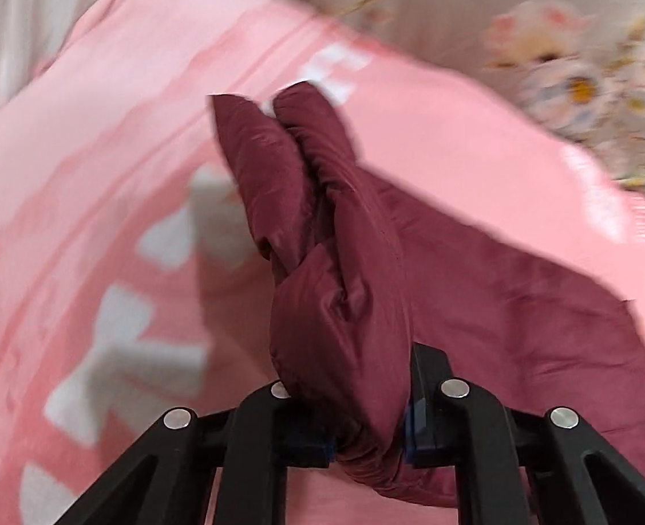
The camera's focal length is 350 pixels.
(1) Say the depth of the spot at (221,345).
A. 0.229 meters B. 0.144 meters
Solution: A. 0.229 meters
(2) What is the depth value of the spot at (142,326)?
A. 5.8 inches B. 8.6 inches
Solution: B. 8.6 inches
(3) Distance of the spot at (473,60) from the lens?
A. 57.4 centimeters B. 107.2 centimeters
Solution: A. 57.4 centimeters
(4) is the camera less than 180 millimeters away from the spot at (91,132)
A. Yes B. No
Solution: B. No
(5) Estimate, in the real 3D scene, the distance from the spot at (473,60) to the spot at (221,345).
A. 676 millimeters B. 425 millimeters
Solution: A. 676 millimeters
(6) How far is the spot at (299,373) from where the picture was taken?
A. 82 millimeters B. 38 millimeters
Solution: A. 82 millimeters
